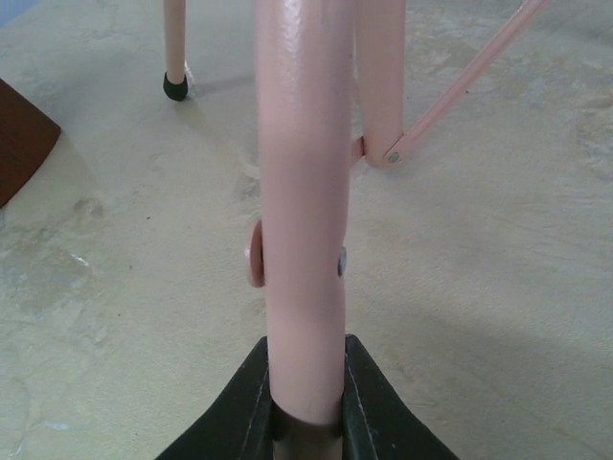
how far away is the spot at pixel (595, 272) from the camera in this shot
About 17.5 centimeters
I'd like the distance from the camera to the spot at pixel (544, 187).
About 20.7 centimeters
Need depth of the spot at pixel (452, 408) from the camera.
About 15.5 centimeters
How far does the spot at pixel (167, 15) lie from the point of view of this shot?
About 23.6 centimeters
I need the actual distance from the spot at pixel (197, 23) to the spot at pixel (133, 80), not the on-screen one.
About 10.2 centimeters
What depth does the camera see the spot at pixel (150, 49) at?
About 38.5 centimeters
Tell me the distance between the spot at pixel (544, 187) and the spot at pixel (595, 272).
About 5.4 centimeters
The spot at pixel (197, 23) — depth?
About 39.9 centimeters
